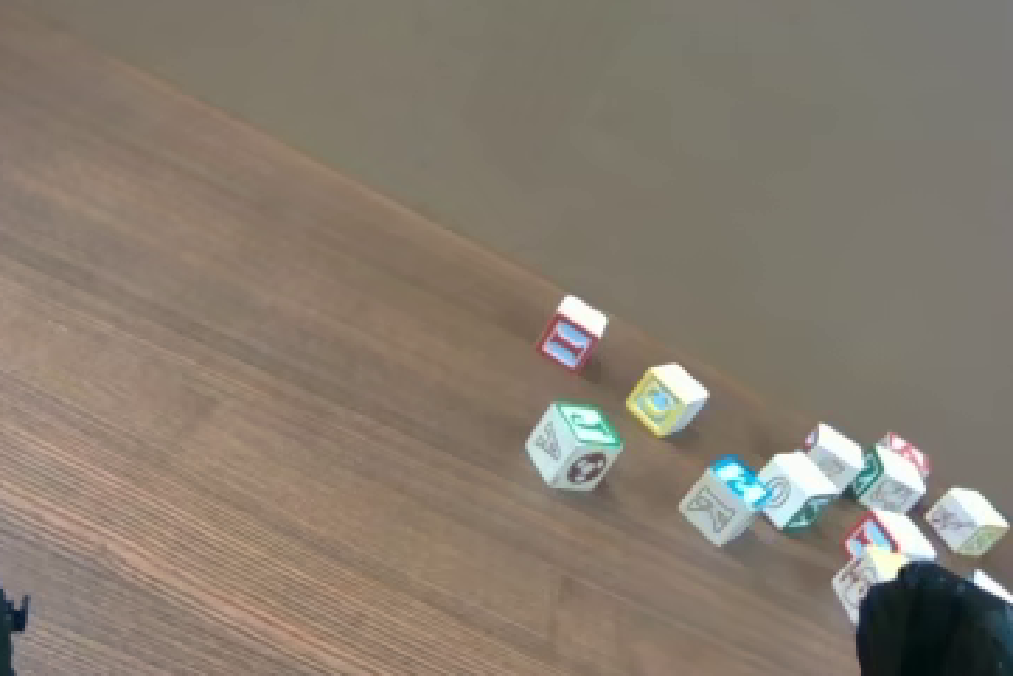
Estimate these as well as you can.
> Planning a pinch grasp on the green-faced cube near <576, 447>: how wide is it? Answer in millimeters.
The breadth of the green-faced cube near <576, 447> is about 40 mm.
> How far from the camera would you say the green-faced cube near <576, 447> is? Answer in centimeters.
From the viewpoint of this photo, the green-faced cube near <576, 447> is 42.6 cm away.
